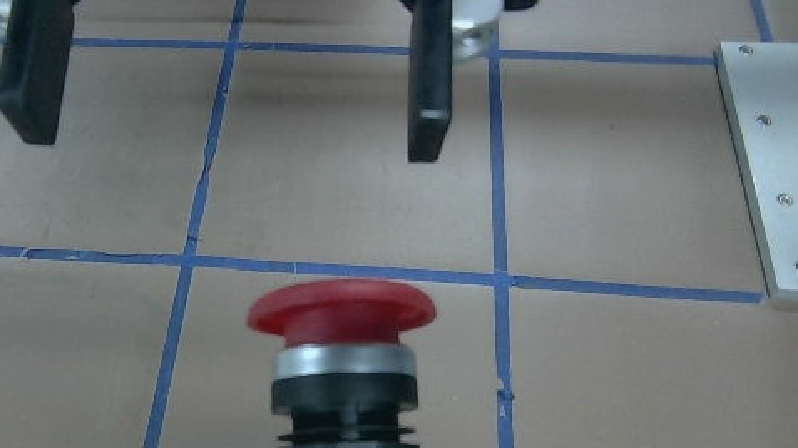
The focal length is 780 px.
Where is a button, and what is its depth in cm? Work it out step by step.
Location: (342, 313)
Endpoints: (248, 315), (435, 309)
Apparent span = √((435 - 248)² + (315 - 309)²) = 187 px
Physical span ≈ 3.6 cm
Depth = focal length × physical span / apparent span = 780 × 3.6 / 187 = 15.0 cm
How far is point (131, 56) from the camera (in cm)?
72.3
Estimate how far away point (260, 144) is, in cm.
66.0
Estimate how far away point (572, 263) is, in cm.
58.5
